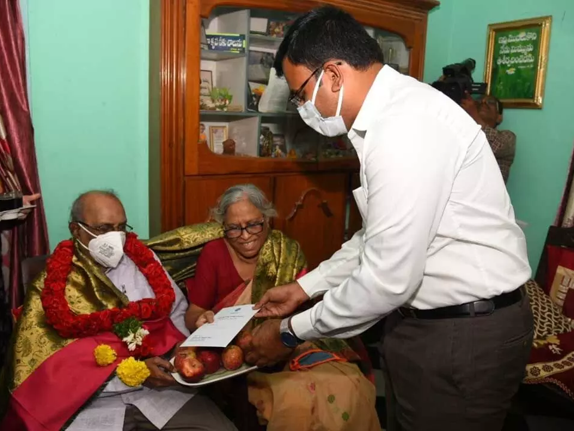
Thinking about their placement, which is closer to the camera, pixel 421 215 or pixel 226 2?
pixel 421 215

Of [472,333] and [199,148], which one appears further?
[199,148]

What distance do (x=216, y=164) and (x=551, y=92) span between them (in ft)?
6.36

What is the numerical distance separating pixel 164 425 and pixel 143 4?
6.40 ft

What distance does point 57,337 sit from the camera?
5.86 ft

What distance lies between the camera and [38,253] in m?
2.40

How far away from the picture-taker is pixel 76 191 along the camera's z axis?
2614 mm

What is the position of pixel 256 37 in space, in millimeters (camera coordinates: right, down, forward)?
(-164, -948, 2790)

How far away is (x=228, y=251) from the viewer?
7.38 feet

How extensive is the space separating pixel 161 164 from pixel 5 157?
2.22 ft

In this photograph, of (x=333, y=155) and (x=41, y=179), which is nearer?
(x=41, y=179)

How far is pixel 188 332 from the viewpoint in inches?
82.0

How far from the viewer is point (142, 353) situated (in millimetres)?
1812

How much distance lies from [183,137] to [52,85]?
643 millimetres

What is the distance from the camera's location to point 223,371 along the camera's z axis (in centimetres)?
162

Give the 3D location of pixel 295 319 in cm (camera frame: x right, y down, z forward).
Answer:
(2, 26, 132)

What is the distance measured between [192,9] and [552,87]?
2030mm

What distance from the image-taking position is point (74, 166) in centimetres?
258

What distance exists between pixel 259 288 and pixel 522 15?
7.50 ft

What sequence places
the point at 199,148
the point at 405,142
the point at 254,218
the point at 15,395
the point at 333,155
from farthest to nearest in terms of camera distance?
the point at 333,155 > the point at 199,148 > the point at 254,218 > the point at 15,395 > the point at 405,142

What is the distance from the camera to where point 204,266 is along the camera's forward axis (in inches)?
86.2

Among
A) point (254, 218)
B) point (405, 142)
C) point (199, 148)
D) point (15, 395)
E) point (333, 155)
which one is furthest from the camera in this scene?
point (333, 155)

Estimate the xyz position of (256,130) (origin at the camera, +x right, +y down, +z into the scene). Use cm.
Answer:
(-17, -46, 287)
